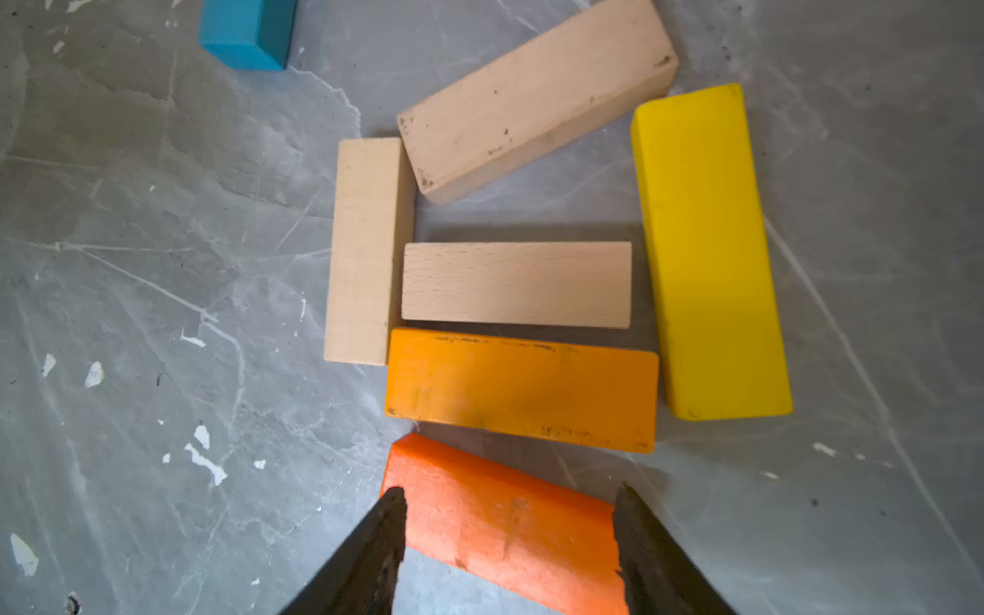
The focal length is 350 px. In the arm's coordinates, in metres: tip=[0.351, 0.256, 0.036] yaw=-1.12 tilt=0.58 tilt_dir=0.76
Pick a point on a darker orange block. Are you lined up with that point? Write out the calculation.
Darker orange block: pixel (506, 522)
Where the gripper would land: (513, 486)
Offset right in the image ≈ -0.001 m
Offset up in the image ≈ -0.009 m
Image right, in the arm's axes = (cos(yaw), sin(yaw)) = (cos(-1.12), sin(-1.12)) = (0.436, -0.900)
Image up, in the arm's axes = (-sin(yaw), cos(yaw)) = (0.900, 0.436)
Move = offset right × image right + offset up × image up = -0.001 × (0.436, -0.900) + (-0.009) × (0.900, 0.436) = (-0.009, -0.003) m
New position = tip + move = (0.351, 0.256) + (-0.009, -0.003) = (0.342, 0.253) m
Length of the move = √((-0.009)² + (-0.003)²) = 0.009 m
Lined up (within 0.02 m)? 0.009 < 0.02, so yes
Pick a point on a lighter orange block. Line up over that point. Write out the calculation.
Lighter orange block: pixel (523, 390)
Where the gripper would land: (513, 486)
Offset right in the image ≈ 0.002 m
Offset up in the image ≈ 0.028 m
Image right, in the arm's axes = (cos(yaw), sin(yaw)) = (cos(-1.12), sin(-1.12)) = (0.436, -0.900)
Image up, in the arm's axes = (-sin(yaw), cos(yaw)) = (0.900, 0.436)
Move = offset right × image right + offset up × image up = 0.002 × (0.436, -0.900) + 0.028 × (0.900, 0.436) = (0.026, 0.010) m
New position = tip + move = (0.351, 0.256) + (0.026, 0.010) = (0.377, 0.266) m
Length of the move = √(0.026² + 0.010²) = 0.028 m
Lined up before moving (within 0.02 m)? 0.028 ≥ 0.02, so no
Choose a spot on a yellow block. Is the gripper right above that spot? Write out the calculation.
Yellow block: pixel (708, 250)
Where the gripper would land: (513, 486)
Offset right in the image ≈ 0.058 m
Offset up in the image ≈ 0.069 m
Image right, in the arm's axes = (cos(yaw), sin(yaw)) = (cos(-1.12), sin(-1.12)) = (0.436, -0.900)
Image up, in the arm's axes = (-sin(yaw), cos(yaw)) = (0.900, 0.436)
Move = offset right × image right + offset up × image up = 0.058 × (0.436, -0.900) + 0.069 × (0.900, 0.436) = (0.087, -0.022) m
New position = tip + move = (0.351, 0.256) + (0.087, -0.022) = (0.438, 0.234) m
Length of the move = √(0.087² + (-0.022)²) = 0.090 m
Lined up (within 0.02 m)? 0.090 ≥ 0.02, so no
